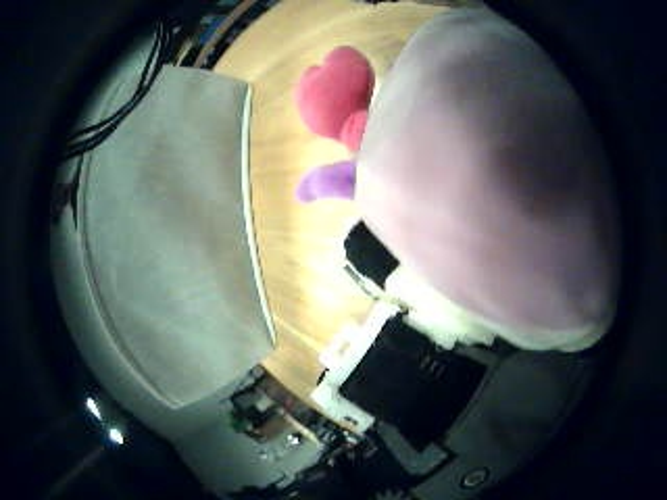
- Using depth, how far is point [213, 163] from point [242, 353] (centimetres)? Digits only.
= 18.7
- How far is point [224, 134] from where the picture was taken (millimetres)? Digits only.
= 99
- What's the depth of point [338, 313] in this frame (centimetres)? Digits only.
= 10.0
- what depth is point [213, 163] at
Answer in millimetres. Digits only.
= 99
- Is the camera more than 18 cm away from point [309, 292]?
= No.
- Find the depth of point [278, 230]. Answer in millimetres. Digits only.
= 116
